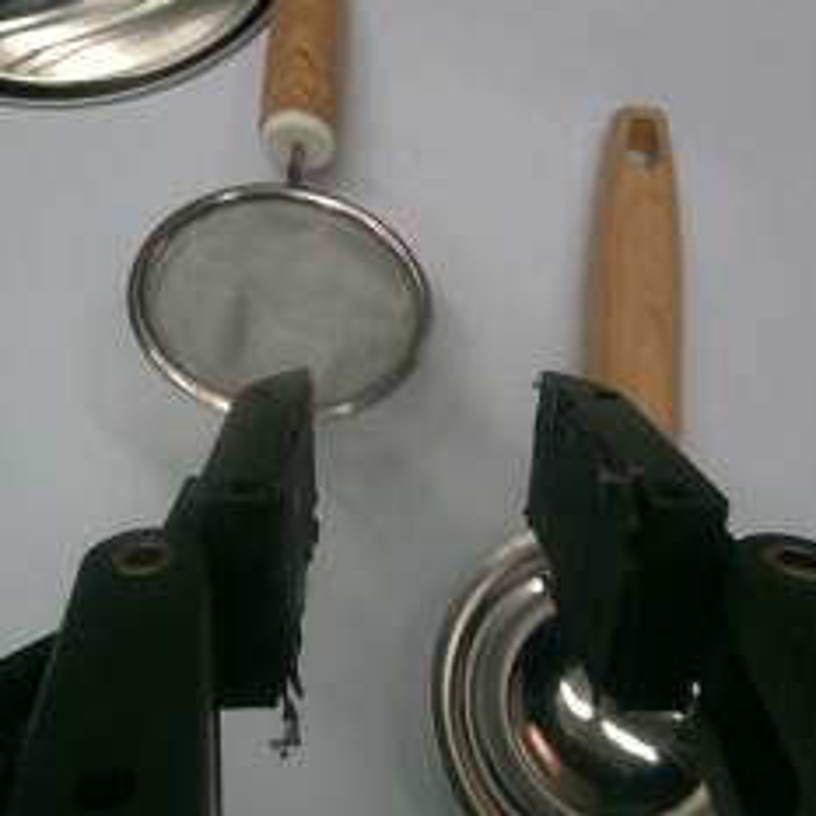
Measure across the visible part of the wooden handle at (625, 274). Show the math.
Physical size ≈ 2.1 cm
Opposite edges: (590, 274), (677, 274)
Apparent size = 677 - 590 = 87 px
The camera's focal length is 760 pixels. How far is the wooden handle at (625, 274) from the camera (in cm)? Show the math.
Distance from the camera = focal length × physical size / apparent size = 760 × 2.1 / 87 = 18.3 cm
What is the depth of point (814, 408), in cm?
19.3
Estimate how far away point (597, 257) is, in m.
0.20
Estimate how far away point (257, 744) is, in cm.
16.0
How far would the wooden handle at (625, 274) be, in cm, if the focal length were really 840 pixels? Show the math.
Distance from the camera = focal length × physical size / apparent size = 840 × 2.1 / 87 = 20.3 cm
